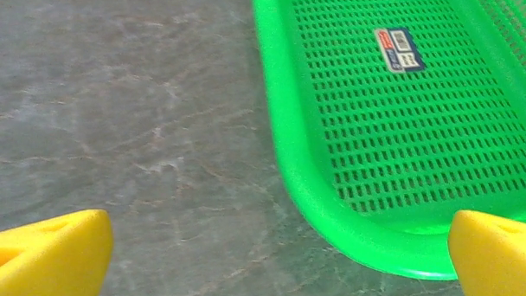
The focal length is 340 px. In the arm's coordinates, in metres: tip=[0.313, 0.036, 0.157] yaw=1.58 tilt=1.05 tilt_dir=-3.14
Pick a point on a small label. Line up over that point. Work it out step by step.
Small label: at (399, 49)
Where the gripper would land: (277, 284)
Gap right in the picture ~ 0.114 m
Gap up in the picture ~ 0.196 m
Picture right, in the arm's axes = (cos(yaw), sin(yaw)) = (cos(1.58), sin(1.58)) = (-0.009, 1.000)
Picture up, in the arm's axes = (-sin(yaw), cos(yaw)) = (-1.000, -0.009)
Move = gap right * picture right + gap up * picture up = 0.114 * (-0.009, 1.000) + 0.196 * (-1.000, -0.009) = (-0.197, 0.112) m
Goal = tip + move = (0.313, 0.036) + (-0.197, 0.112) = (0.116, 0.148) m
Distance to move = sqrt((-0.197)**2 + 0.112**2) = 0.227 m
Lined up before the move (within 0.02 m)? 0.227 >= 0.02, so no
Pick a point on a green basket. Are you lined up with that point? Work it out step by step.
Green basket: at (268, 69)
Where the gripper would land: (277, 284)
Gap right in the picture ~ -0.006 m
Gap up in the picture ~ 0.093 m
Picture right, in the arm's axes = (cos(yaw), sin(yaw)) = (cos(1.58), sin(1.58)) = (-0.009, 1.000)
Picture up, in the arm's axes = (-sin(yaw), cos(yaw)) = (-1.000, -0.009)
Move = gap right * picture right + gap up * picture up = -0.006 * (-0.009, 1.000) + 0.093 * (-1.000, -0.009) = (-0.093, -0.007) m
Goal = tip + move = (0.313, 0.036) + (-0.093, -0.007) = (0.220, 0.029) m
Distance to move = sqrt((-0.093)**2 + (-0.007)**2) = 0.093 m
Lined up (within 0.02 m)? 0.093 >= 0.02, so no
